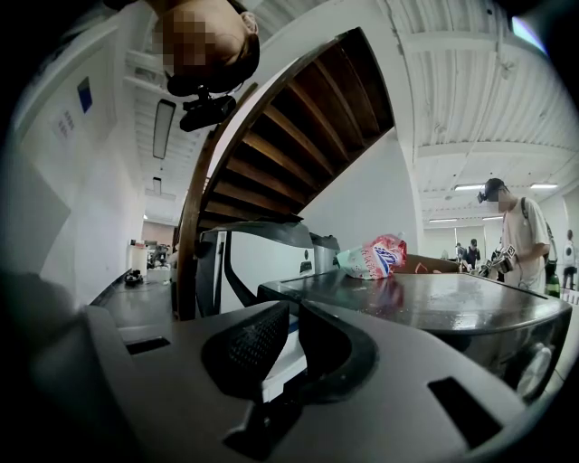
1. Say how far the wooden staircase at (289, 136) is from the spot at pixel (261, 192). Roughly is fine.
about 0.8 m
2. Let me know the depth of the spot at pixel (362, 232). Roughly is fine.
about 1.6 m
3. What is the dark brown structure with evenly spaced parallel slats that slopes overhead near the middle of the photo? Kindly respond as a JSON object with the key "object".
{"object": "staircase seen from below"}
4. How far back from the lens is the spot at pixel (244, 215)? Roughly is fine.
about 1.8 m
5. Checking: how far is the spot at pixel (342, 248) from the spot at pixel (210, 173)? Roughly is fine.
about 2.0 m
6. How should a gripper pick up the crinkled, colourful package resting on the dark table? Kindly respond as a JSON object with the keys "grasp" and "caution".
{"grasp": "Close the fingers gently around a raised fold of the package and lift slowly.", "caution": "Avoid squeezing hard, as the flexible wrapping may tear or its contents may be crushed."}
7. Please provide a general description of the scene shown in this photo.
The photo is a wide-angle view of a bright indoor space with white walls and a white ribbed ceiling, with dark gripper fingers in the foreground. A shiny dark table holding a colourful plastic package stands ahead, and the underside of a brown staircase rises behind it. Several people are present, including one who appears upside down at the top edge and one standing on the right.
